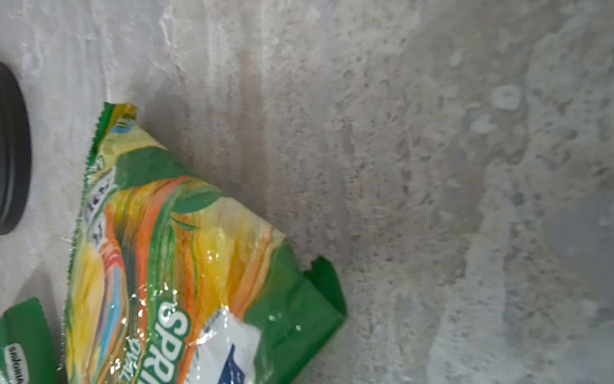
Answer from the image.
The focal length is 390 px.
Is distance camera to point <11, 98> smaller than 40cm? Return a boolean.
true
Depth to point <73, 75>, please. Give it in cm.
20.1cm
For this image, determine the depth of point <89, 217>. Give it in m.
0.136m
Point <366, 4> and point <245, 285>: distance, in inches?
3.4in
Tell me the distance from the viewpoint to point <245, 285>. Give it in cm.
10.2cm
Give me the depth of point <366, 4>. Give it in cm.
12.2cm
